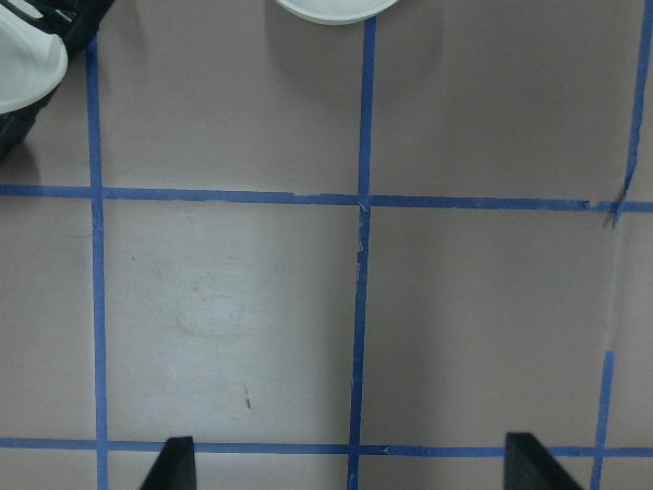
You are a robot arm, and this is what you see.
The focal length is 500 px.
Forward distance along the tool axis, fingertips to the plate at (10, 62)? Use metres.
Around 0.237 metres
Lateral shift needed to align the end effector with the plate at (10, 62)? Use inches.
Left 9.3 inches
